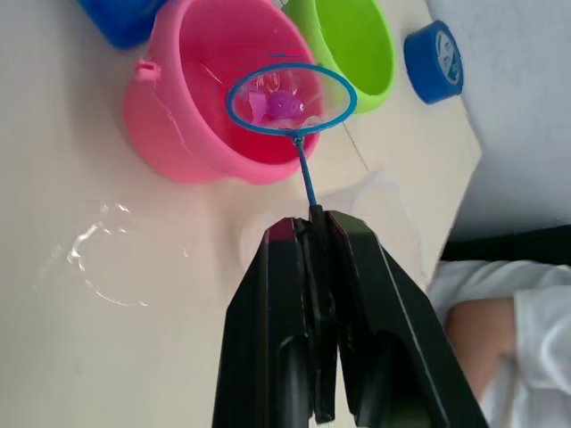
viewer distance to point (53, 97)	8.0 inches
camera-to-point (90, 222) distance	8.2 inches
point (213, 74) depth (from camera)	10.3 inches
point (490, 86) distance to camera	26.2 inches
